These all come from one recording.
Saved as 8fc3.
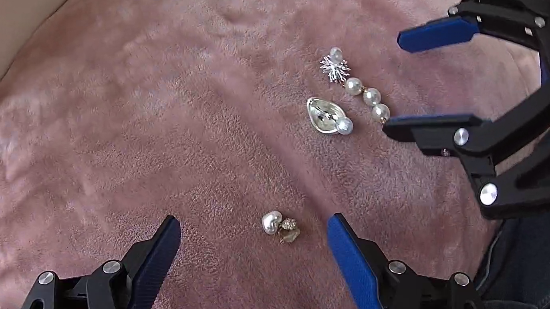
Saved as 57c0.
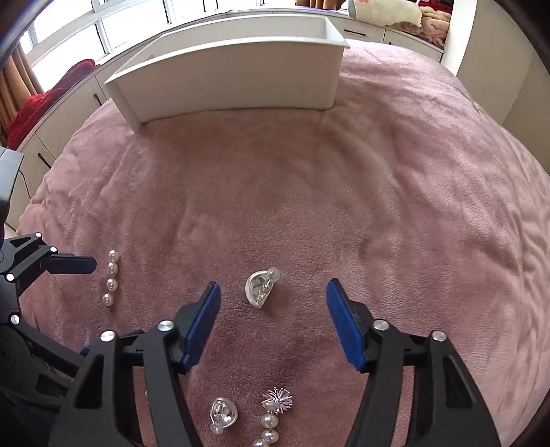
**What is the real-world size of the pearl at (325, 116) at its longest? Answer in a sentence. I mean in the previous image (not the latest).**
It measures roughly 0.027 m.

